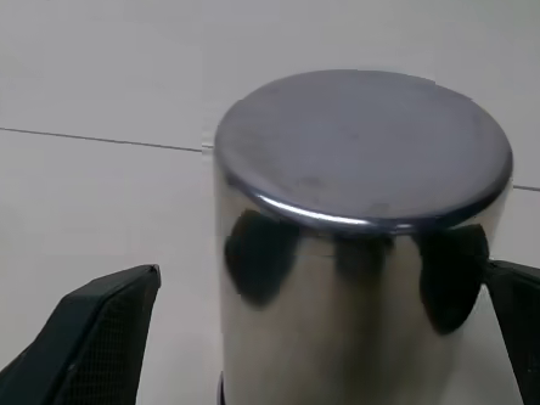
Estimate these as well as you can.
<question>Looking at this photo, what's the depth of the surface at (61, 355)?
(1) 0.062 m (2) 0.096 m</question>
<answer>(1) 0.062 m</answer>
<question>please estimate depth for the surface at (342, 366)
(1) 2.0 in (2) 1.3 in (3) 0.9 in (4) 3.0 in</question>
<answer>(4) 3.0 in</answer>
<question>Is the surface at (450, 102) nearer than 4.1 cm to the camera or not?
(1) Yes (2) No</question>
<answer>(2) No</answer>
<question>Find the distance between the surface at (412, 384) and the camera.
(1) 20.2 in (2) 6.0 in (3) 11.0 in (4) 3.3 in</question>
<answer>(4) 3.3 in</answer>
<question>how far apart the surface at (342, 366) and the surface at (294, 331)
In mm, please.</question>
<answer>10 mm.</answer>
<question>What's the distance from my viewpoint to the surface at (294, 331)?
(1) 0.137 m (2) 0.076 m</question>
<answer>(2) 0.076 m</answer>
